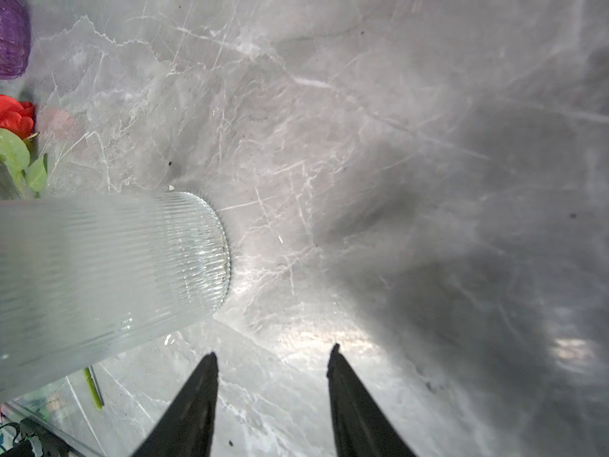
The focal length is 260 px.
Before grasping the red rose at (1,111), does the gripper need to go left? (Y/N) Y
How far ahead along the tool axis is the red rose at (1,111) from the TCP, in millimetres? Around 281 millimetres to go.
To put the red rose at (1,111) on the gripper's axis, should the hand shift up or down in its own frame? Go up.
